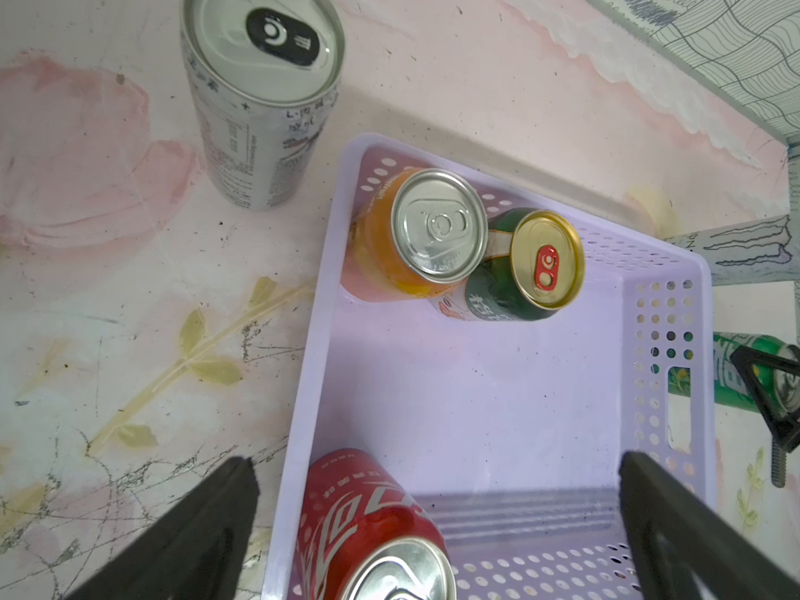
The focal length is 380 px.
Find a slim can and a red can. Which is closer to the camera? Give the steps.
Slim can: pixel (785, 247), depth ≈ 33.3 cm
Red can: pixel (370, 542), depth ≈ 16.2 cm
Comparison: 16.2 < 33.3
Closer: red can
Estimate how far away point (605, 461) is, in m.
0.370
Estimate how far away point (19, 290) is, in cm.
20.4
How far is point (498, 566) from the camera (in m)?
0.280
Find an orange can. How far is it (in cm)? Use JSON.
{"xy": [418, 233], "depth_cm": 18.6}
